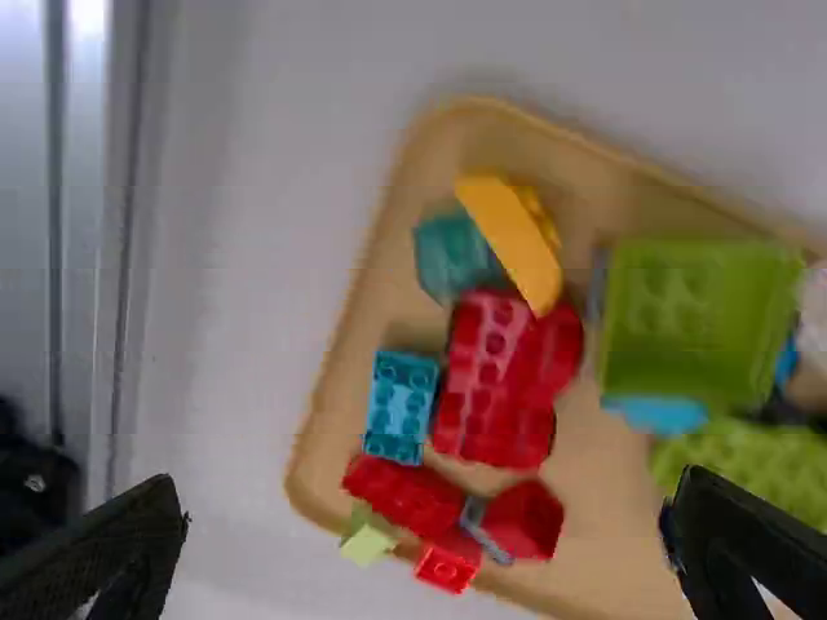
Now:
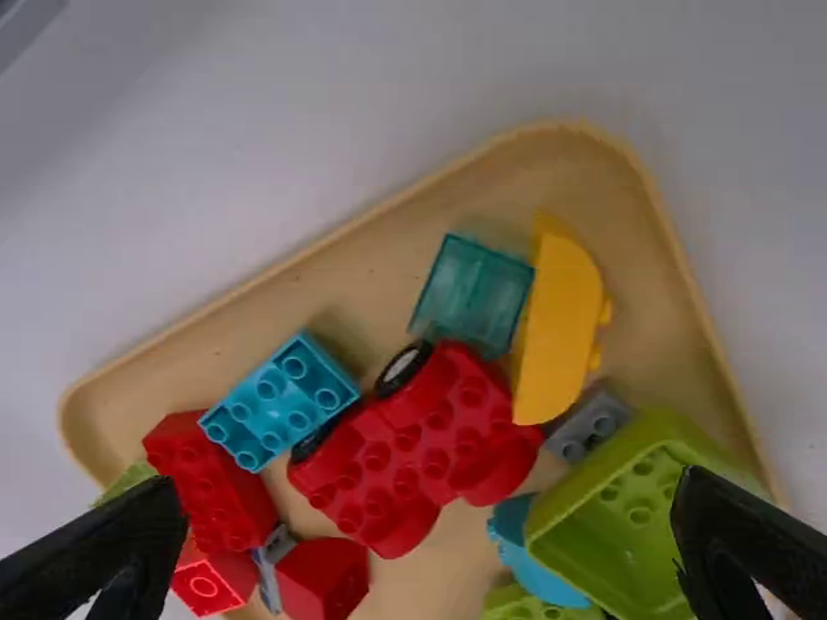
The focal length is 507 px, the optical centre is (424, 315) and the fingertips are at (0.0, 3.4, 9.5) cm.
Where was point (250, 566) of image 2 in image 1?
[465, 538]
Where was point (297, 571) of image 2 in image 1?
[497, 521]
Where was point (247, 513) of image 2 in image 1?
[434, 497]
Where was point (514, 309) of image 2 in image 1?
[486, 241]
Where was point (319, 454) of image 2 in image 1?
[441, 420]
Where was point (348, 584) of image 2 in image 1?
[542, 515]
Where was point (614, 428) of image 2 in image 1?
[609, 268]
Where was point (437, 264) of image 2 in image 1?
[421, 249]
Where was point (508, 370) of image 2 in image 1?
[516, 283]
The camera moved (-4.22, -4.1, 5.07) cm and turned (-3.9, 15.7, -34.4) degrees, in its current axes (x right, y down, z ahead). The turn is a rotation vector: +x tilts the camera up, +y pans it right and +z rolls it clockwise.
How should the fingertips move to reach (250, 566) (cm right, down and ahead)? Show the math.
In image 1: (465, 538)
Lens distortion: small
Corrected for the turn = (465, 538) rotated by (3.9, -15.7, 34.4) degrees = (206, 452)
Disparity in y = 452 − 566 = -114 px
Pixels from centre = 452 − 315 = 137 px
Depth = (focal length × move down − pixels from centre × move ahead) ÷ disparity = (507 × (-4.1) − 137 × 5.07) ÷ (-114) = (-2078.7 − 694.59) ÷ (-114) = -2773.29 ÷ (-114) = 24.3 cm
Right of the camera ≈ -8.5 cm
Down from the camera ≈ 12.2 cm
From the fingertips = (right, down, depth) − fingertips = (-8.5, 12.2, 24.3) − (0.0, 3.4, 9.5) = (-8.5, 8.8, 14.8) cm
Between the fingers? no
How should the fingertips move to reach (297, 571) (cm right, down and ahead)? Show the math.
In image 1: (497, 521)
Lens distortion: small
Corrected for the turn = (497, 521) rotated by (3.9, -15.7, 34.4) degrees = (245, 453)
Disparity in y = 453 − 571 = -118 px
Pixels from centre = 453 − 315 = 138 px
Depth = (focal length × move down − pixels from centre × move ahead) ÷ disparity = (507 × (-4.1) − 138 × 5.07) ÷ (-118) = (-2078.7 − 699.66) ÷ (-118) = -2778.36 ÷ (-118) = 23.5 cm
Right of the camera ≈ -6.0 cm
Down from the camera ≈ 12.0 cm
From the fingertips = (right, down, depth) − fingertips = (-6.0, 12.0, 23.5) − (0.0, 3.4, 9.5) = (-6.0, 8.6, 14.0) cm
Between the fingers? no
